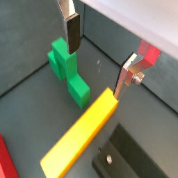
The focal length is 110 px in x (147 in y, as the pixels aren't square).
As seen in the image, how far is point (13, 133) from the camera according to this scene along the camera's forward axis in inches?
10.47

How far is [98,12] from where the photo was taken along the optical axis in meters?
0.386

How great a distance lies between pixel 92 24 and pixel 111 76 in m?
0.178

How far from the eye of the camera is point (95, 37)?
418 millimetres

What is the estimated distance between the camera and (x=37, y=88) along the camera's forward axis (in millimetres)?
329

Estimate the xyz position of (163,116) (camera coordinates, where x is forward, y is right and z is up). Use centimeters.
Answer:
(29.4, 20.7, -5.5)

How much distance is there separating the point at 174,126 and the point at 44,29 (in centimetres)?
43.8

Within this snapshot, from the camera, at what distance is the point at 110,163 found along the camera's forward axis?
0.765 feet

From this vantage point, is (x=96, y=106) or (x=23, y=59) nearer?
(x=96, y=106)

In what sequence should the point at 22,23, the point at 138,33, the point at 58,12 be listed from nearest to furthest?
1. the point at 138,33
2. the point at 22,23
3. the point at 58,12

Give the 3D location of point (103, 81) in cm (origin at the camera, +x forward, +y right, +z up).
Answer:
(34.5, 5.2, 1.9)

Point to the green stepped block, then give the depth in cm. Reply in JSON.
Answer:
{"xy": [69, 69], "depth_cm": 26.8}

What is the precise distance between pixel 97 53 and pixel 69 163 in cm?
29.4

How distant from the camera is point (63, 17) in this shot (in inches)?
4.97

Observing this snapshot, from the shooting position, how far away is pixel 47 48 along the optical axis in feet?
1.218

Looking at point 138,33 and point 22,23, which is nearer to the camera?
point 138,33

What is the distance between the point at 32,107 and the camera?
30.0 centimetres

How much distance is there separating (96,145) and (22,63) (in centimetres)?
28.2
